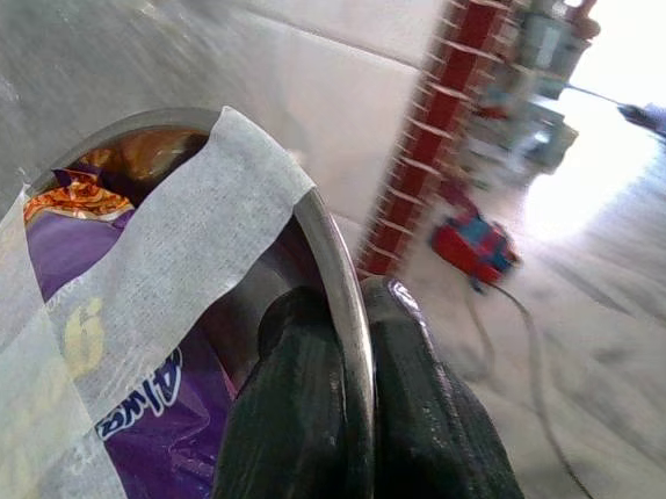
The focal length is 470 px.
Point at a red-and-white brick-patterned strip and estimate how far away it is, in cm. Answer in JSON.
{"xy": [460, 57], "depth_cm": 54.4}
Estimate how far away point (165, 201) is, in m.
0.098
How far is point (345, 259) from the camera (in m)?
0.081
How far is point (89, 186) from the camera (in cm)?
13.4
